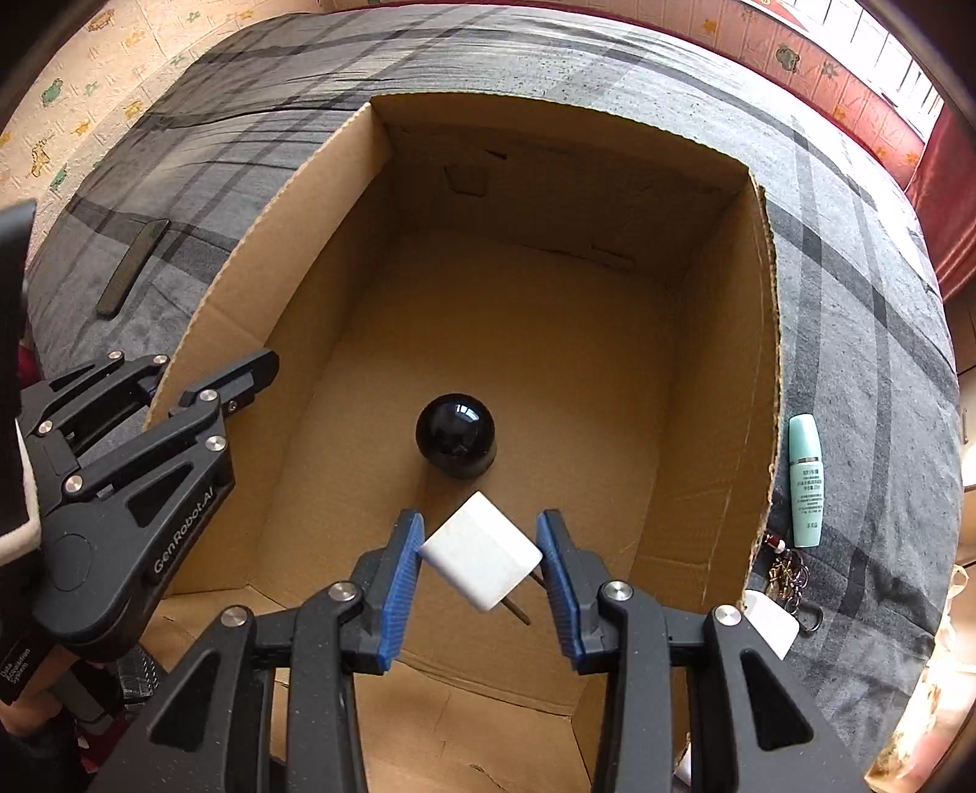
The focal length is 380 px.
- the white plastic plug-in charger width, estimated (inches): 1.1
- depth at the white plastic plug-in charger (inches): 4.0
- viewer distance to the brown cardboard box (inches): 4.2
